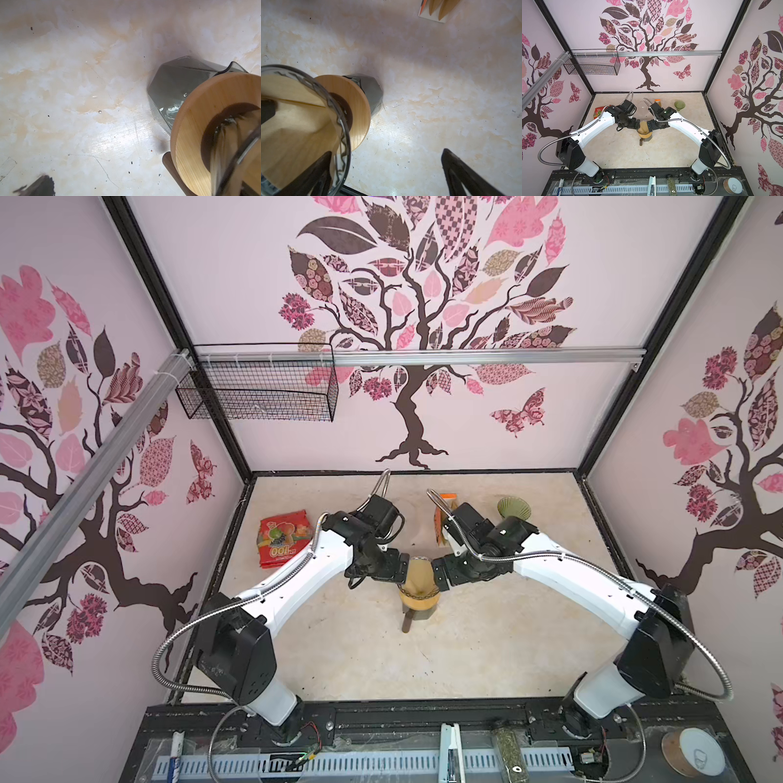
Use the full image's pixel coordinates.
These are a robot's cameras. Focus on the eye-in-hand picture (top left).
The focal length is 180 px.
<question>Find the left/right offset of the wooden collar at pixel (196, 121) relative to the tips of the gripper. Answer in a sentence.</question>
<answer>The lateral move that lines the hand up with the wooden collar at pixel (196, 121) is 1.8 inches right.</answer>
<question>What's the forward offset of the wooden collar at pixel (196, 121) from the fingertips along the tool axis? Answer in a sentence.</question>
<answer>The approach-axis offset between the TCP and the wooden collar at pixel (196, 121) is 1.7 inches.</answer>
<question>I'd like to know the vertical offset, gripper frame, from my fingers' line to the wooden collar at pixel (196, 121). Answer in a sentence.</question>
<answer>In the wrist view, the vertical jog that puts the tool tip in line with the wooden collar at pixel (196, 121) is 0.3 inches up.</answer>
